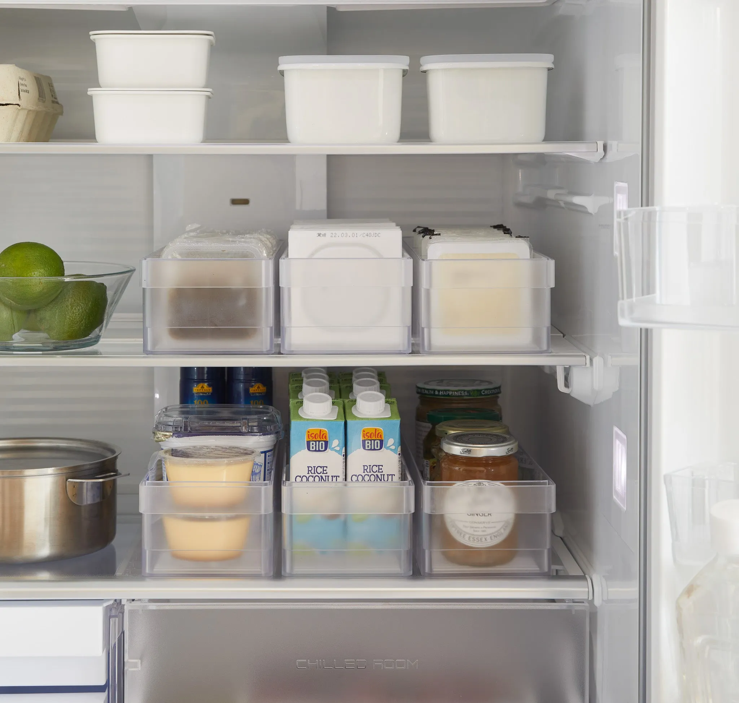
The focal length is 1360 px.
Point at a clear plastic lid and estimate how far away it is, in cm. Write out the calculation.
Pixel: (216, 421)
Edges: (154, 422), (281, 419)
Apparent size = sqrt((281 - 154)**2 + (422 - 419)**2) = 127 px
True size ~ 12.1 cm
Depth = focal length * true size / apparent size = 1360 * 12.1 / 127 = 129.6 cm
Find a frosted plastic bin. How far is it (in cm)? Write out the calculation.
Pixel: (483, 498)
Edges: (417, 526), (551, 516)
Apparent size = sqrt((551 - 417)**2 + (526 - 516)**2) = 134 px
True size ~ 12.2 cm
Depth = focal length * true size / apparent size = 1360 * 12.2 / 134 = 123.8 cm
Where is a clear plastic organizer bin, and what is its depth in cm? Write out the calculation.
Pixel: (482, 305)
Edges: (414, 305), (549, 303)
Apparent size = sqrt((549 - 414)**2 + (305 - 303)**2) = 135 px
True size ~ 12.0 cm
Depth = focal length * true size / apparent size = 1360 * 12.0 / 135 = 120.9 cm
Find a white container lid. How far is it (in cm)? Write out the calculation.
Pixel: (487, 61)
Edges: (420, 61), (553, 60)
Apparent size = sqrt((553 - 420)**2 + (61 - 60)**2) = 133 px
True size ~ 11.6 cm
Depth = focal length * true size / apparent size = 1360 * 11.6 / 133 = 118.6 cm
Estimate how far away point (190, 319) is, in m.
1.215
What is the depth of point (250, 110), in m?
1.439
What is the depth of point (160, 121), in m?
1.193
